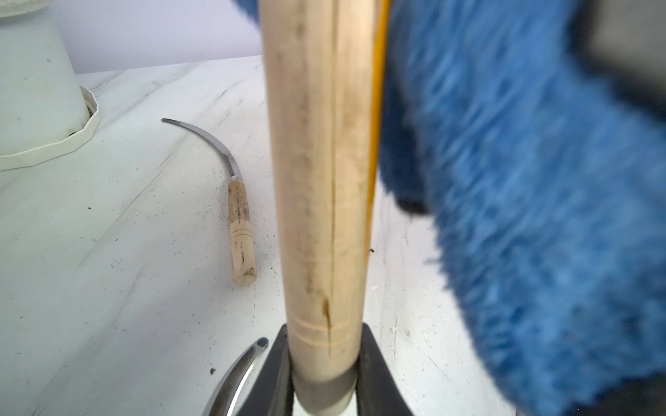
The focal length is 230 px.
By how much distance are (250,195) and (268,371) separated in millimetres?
268

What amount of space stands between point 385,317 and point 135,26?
578 millimetres

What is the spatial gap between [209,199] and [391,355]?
10.62 inches

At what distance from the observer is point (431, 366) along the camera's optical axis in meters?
0.25

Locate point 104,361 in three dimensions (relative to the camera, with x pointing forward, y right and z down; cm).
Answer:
(17.9, -17.1, 11.3)

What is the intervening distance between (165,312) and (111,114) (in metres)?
0.29

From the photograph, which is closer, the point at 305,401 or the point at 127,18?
the point at 305,401

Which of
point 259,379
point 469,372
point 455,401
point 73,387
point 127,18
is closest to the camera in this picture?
point 259,379

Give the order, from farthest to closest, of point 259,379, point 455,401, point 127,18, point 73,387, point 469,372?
point 127,18, point 469,372, point 455,401, point 73,387, point 259,379

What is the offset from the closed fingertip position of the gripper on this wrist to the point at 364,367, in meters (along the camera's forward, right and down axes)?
(-0.024, 0.011, -0.004)

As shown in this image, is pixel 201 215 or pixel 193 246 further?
pixel 201 215

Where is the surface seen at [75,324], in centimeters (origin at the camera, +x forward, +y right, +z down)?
(18.7, -20.2, 9.0)

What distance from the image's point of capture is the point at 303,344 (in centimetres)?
6.4

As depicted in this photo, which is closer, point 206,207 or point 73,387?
point 73,387

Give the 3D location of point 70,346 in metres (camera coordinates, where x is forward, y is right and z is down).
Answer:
(0.178, -0.196, 0.102)

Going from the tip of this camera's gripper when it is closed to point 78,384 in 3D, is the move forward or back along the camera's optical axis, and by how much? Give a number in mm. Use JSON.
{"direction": "forward", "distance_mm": 72}

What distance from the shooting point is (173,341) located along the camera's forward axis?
0.651 ft

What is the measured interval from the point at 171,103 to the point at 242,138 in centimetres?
12.8

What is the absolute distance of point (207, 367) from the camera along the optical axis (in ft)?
0.64

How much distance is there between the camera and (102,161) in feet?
0.92

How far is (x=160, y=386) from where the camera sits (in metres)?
0.18

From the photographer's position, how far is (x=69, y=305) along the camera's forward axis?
0.19 meters

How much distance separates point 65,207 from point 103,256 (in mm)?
72

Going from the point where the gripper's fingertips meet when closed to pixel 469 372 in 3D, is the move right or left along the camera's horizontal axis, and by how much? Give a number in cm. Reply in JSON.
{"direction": "right", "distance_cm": 15.6}

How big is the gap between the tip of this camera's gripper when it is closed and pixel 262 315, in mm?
159

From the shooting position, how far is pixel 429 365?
0.25 meters

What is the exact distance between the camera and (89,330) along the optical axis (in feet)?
0.61
